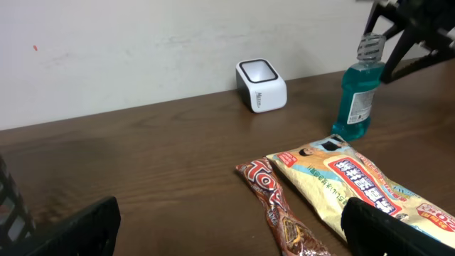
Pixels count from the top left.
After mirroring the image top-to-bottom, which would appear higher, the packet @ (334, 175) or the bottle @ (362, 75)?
The packet.
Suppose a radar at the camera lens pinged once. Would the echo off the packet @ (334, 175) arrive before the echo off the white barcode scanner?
Yes.
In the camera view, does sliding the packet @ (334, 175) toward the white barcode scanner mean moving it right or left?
Left.
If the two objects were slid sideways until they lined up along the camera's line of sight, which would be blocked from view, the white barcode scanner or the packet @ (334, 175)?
The white barcode scanner.
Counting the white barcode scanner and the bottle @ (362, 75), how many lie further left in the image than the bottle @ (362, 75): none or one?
One.
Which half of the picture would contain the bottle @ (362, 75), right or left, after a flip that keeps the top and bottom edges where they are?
Left.
